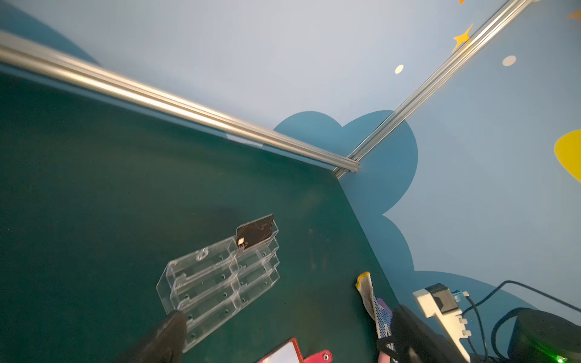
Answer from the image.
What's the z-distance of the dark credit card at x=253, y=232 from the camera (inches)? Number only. 14.6
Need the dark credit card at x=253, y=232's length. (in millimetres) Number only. 77
